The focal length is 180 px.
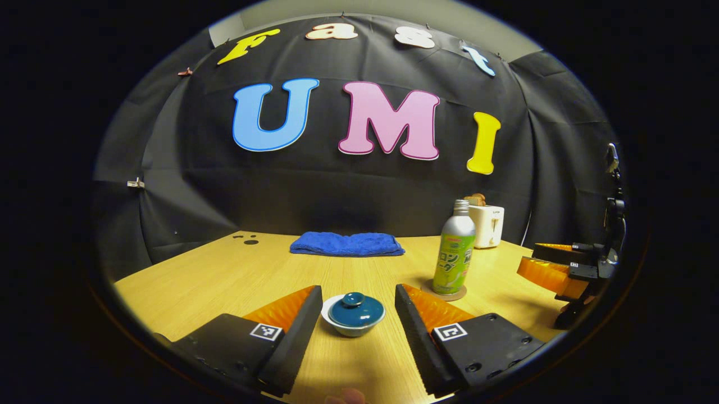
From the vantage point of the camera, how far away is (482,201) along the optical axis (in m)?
0.645

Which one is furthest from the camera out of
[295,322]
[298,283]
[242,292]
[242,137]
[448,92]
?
[448,92]

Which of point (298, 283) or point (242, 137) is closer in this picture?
point (298, 283)

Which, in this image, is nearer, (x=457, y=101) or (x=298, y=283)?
(x=298, y=283)

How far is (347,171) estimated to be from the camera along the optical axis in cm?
63.6

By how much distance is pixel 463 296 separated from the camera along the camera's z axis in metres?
0.260

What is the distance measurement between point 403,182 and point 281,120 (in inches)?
20.88

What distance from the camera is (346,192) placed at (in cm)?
65.5

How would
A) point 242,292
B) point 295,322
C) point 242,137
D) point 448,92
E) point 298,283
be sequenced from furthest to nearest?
point 448,92 → point 242,137 → point 298,283 → point 242,292 → point 295,322

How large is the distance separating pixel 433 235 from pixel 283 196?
65.1 centimetres

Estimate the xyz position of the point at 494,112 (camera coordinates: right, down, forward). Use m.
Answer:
(0.659, -0.538, 0.605)

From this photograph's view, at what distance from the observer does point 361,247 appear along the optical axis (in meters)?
0.552

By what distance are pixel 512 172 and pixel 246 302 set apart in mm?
1130

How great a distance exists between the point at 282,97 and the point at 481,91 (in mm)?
923

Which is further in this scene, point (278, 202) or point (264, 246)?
point (278, 202)

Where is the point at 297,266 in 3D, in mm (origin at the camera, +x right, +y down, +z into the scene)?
(-164, 170, 408)

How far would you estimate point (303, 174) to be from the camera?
620 mm

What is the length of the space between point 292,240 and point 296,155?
355 mm

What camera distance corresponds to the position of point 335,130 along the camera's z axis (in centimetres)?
59.0

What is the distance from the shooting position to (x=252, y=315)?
79 millimetres

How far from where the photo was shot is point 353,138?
1.984 feet

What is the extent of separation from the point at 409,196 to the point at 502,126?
67.2 cm

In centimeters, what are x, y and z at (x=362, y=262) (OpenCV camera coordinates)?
(-0.3, 17.0, 46.9)
